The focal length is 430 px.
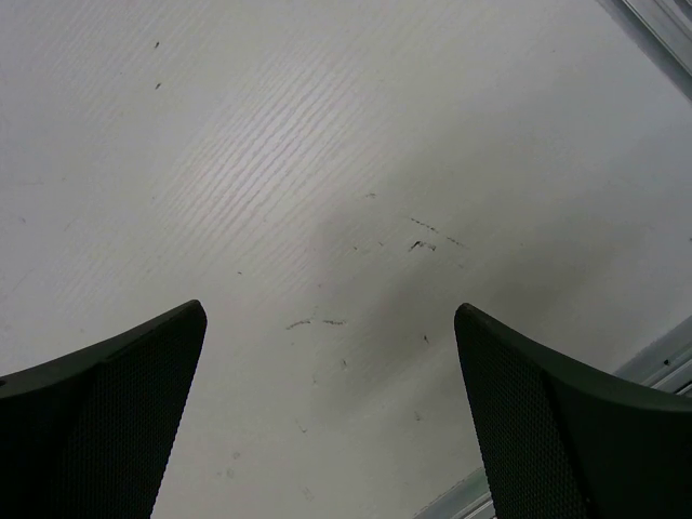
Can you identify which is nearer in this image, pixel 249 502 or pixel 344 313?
pixel 344 313

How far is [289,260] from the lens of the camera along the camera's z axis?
0.248 metres

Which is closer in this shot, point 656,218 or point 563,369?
point 563,369

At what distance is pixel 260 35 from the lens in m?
0.228

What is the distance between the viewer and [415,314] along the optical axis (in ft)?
0.799

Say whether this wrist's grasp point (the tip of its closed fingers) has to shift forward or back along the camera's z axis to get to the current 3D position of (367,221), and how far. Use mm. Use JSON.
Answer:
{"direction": "forward", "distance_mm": 89}

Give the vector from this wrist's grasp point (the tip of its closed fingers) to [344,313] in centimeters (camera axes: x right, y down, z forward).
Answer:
(0.5, 1.1, 10.0)

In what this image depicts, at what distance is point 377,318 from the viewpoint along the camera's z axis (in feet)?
0.811

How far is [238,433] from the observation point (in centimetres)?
27.3

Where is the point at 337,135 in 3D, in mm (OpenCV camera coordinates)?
(-5, -71, 232)

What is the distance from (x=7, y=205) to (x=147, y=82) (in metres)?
0.125

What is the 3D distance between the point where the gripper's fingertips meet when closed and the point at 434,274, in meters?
0.105

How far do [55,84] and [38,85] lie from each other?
0.011m

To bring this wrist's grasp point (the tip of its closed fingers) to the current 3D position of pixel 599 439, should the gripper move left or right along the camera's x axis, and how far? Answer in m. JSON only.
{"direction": "right", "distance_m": 0.046}

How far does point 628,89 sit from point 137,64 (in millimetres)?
264

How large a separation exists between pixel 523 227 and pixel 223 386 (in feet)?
0.668

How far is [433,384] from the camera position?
0.819 ft

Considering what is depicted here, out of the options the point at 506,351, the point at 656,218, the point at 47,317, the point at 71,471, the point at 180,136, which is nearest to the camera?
the point at 71,471

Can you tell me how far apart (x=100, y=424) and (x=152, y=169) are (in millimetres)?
196

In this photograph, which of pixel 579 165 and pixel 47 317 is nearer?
pixel 579 165

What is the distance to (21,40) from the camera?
0.247 meters

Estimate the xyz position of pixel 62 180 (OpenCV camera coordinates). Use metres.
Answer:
(-0.176, -0.053, 0.259)

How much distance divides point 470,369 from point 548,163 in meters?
0.139

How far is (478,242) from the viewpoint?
23.2cm

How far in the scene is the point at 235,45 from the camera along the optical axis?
0.231 meters

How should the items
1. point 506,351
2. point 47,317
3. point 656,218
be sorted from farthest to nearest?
1. point 47,317
2. point 656,218
3. point 506,351

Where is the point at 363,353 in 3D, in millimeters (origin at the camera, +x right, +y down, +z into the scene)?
(10, 52, 252)
